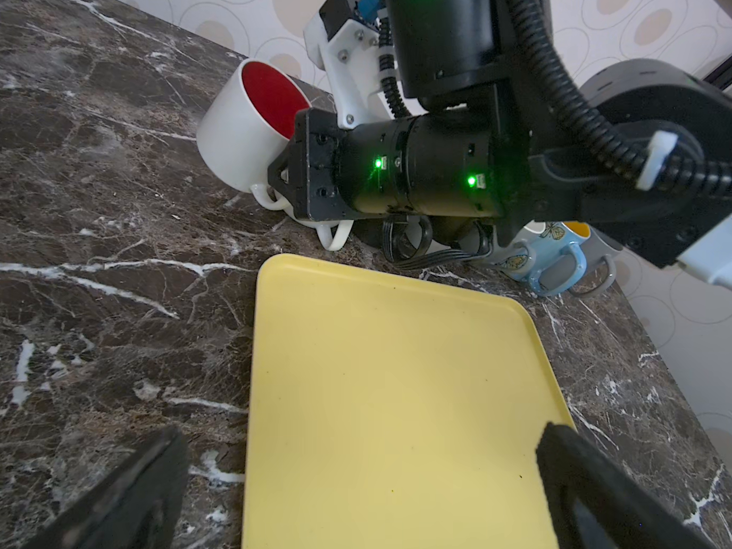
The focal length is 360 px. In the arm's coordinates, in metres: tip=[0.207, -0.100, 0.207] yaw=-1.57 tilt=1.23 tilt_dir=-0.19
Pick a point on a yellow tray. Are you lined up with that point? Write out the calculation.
Yellow tray: at (405, 390)
Where the gripper would land, going straight down: (209, 530)
Error right in the picture: about 0.157 m
Error up in the picture: about 0.108 m
Picture right, in the arm's axes = (cos(yaw), sin(yaw)) = (cos(-1.57), sin(-1.57)) = (0.001, -1.000)
Picture up, in the arm's axes = (-sin(yaw), cos(yaw)) = (1.000, 0.001)
Move = error right * picture right + error up * picture up = 0.157 * (0.001, -1.000) + 0.108 * (1.000, 0.001) = (0.108, -0.157) m
Goal = tip + move = (0.207, -0.100) + (0.108, -0.157) = (0.315, -0.257) m
Length of the move = sqrt(0.108^2 + (-0.157)^2) = 0.191 m
Lined up (within 0.02 m)? 0.191 >= 0.02, so no
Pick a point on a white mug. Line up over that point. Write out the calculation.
White mug: at (246, 129)
Where the gripper would land, going straight down: (209, 530)
Error right in the picture: about -0.055 m (as if seen from straight overhead; perspective puts the point's pixel right of the landing spot)
Error up in the picture: about 0.231 m
Picture right, in the arm's axes = (cos(yaw), sin(yaw)) = (cos(-1.57), sin(-1.57)) = (0.001, -1.000)
Picture up, in the arm's axes = (-sin(yaw), cos(yaw)) = (1.000, 0.001)
Move = error right * picture right + error up * picture up = -0.055 * (0.001, -1.000) + 0.231 * (1.000, 0.001) = (0.231, 0.055) m
Goal = tip + move = (0.207, -0.100) + (0.231, 0.055) = (0.438, -0.045) m
Length of the move = sqrt(0.231^2 + 0.055^2) = 0.237 m
Lined up before moving (within 0.02 m)? 0.237 >= 0.02, so no
